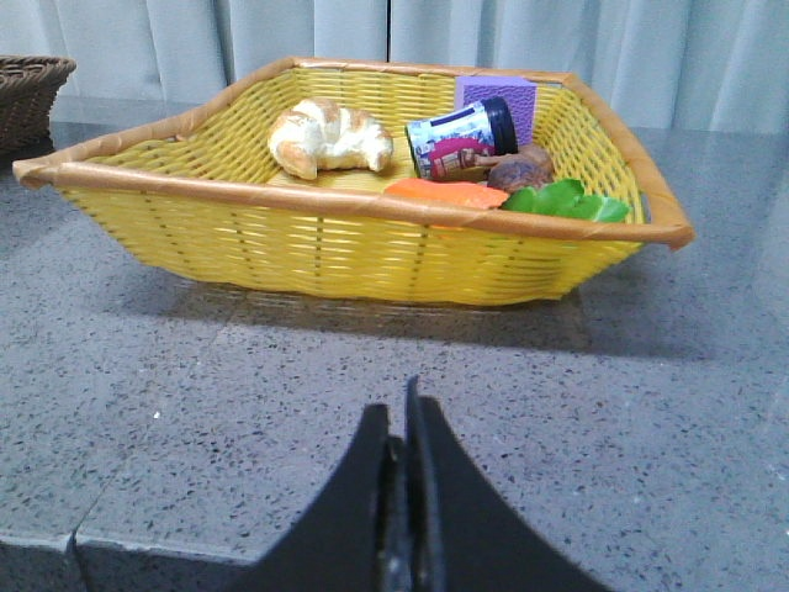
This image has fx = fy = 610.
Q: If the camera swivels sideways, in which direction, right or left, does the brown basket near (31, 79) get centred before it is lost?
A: left
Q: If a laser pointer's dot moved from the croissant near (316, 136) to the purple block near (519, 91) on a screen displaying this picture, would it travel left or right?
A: right
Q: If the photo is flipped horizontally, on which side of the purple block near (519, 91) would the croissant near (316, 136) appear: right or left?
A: right
